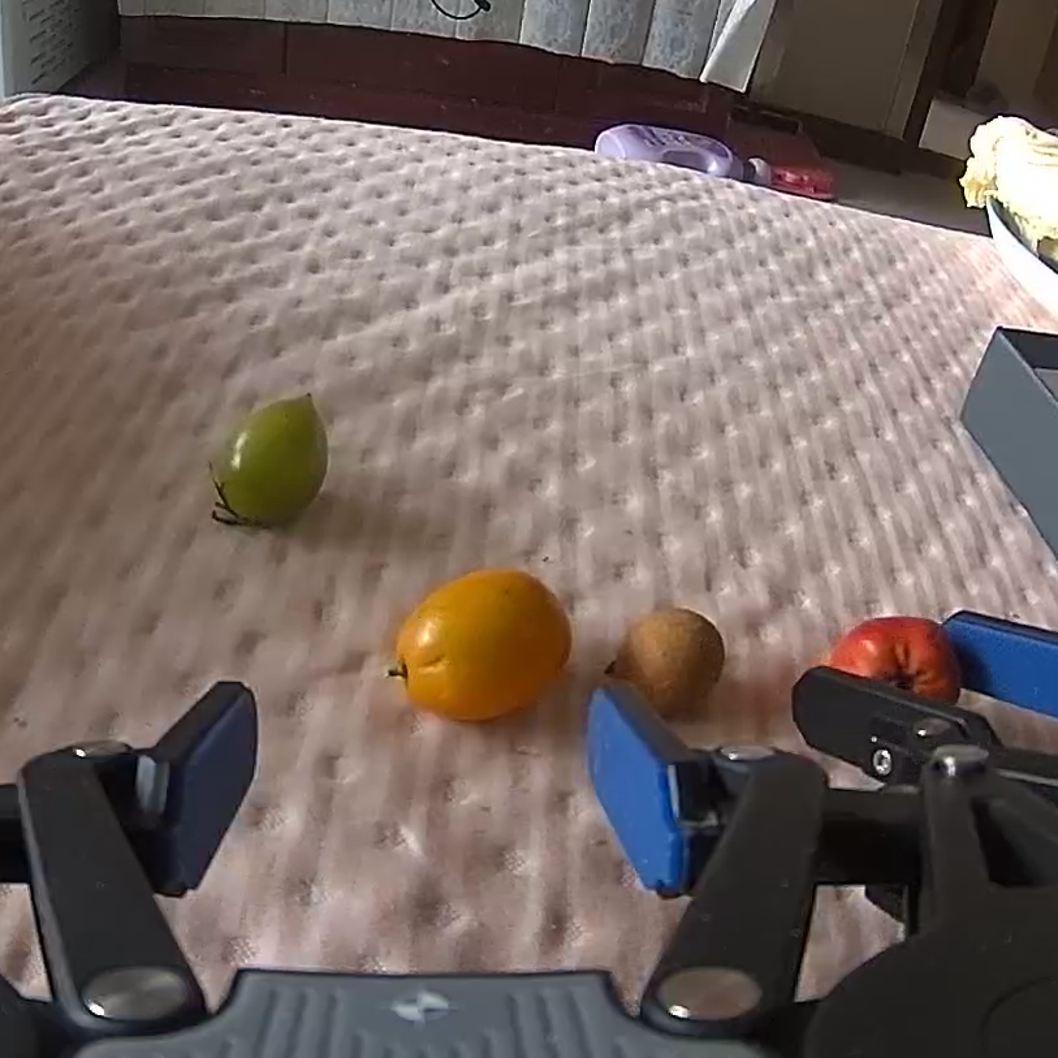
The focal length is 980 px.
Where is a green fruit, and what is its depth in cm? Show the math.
Position in the image: (272, 476)
Edge pixels: (263, 403), (275, 527)
Size in the image = sqrt((275 - 263)^2 + (527 - 403)^2) = 125 px
True size ≈ 3.3 cm
Depth = focal length * true size / size in the image = 980 * 3.3 / 125 = 25.9 cm
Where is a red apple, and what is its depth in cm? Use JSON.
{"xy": [897, 656], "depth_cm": 20.0}
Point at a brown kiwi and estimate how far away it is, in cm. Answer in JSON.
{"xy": [669, 659], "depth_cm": 21.3}
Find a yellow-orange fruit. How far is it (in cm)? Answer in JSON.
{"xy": [483, 643], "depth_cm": 20.4}
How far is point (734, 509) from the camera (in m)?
0.285
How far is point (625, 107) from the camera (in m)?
1.657
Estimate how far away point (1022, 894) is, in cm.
6.3
